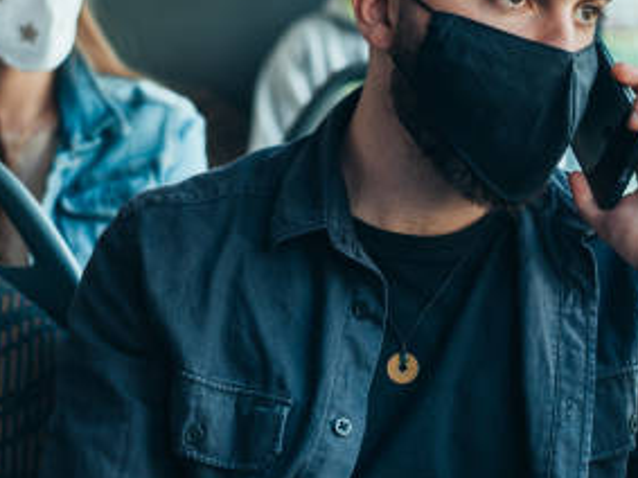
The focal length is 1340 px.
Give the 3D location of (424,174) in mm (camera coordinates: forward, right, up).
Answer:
(1467, 117, 71)

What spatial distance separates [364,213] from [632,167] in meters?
0.30

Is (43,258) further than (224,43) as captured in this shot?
No

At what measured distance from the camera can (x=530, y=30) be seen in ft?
4.56

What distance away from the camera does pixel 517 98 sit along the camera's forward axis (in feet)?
4.46

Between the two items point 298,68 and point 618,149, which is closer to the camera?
point 618,149

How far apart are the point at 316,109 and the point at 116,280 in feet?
3.95

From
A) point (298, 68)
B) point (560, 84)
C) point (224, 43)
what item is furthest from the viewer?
point (224, 43)

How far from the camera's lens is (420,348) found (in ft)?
4.69

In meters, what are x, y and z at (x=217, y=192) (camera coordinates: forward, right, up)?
(1.49, -0.11, 0.05)

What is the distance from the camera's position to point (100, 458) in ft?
4.44

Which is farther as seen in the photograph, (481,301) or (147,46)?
(147,46)

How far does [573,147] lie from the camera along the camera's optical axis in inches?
55.9

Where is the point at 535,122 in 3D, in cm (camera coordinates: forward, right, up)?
(136, 22, 12)

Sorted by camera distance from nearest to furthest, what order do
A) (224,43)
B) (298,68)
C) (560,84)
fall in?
(560,84) → (298,68) → (224,43)

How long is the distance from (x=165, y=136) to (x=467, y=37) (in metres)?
1.10

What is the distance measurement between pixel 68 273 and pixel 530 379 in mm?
567

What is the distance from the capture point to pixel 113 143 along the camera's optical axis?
236 centimetres

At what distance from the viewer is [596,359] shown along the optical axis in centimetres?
144

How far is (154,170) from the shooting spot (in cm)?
238

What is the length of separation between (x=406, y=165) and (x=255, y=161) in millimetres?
186

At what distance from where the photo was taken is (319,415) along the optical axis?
1376 mm

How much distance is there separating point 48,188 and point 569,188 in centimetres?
109
